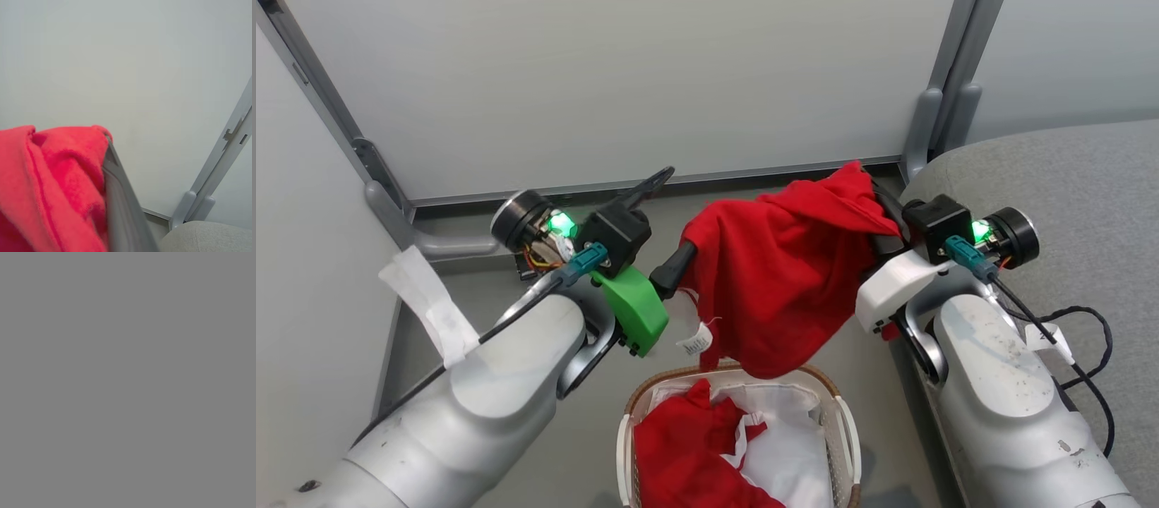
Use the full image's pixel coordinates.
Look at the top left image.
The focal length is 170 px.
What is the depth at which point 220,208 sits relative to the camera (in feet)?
2.370

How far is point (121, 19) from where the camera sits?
0.550m

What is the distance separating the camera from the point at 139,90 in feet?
2.026

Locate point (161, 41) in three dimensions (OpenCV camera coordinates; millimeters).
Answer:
(105, -257, 564)

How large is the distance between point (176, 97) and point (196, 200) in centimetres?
42.2

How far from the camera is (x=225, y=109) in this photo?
2.008ft

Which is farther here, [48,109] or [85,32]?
[48,109]

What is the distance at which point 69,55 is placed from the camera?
1.963ft

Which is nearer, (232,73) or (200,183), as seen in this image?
(232,73)

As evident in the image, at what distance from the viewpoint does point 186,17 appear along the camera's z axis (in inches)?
21.20

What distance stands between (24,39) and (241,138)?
0.835m

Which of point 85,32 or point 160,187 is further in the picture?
point 160,187

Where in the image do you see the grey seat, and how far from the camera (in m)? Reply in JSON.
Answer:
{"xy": [217, 237], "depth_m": 0.384}

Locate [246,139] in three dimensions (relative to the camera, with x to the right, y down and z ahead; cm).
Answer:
(39.2, 4.7, 63.1)

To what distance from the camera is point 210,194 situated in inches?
27.75

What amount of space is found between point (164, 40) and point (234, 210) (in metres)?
0.683

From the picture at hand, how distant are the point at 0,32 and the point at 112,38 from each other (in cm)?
43.2

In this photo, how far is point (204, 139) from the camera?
647 millimetres
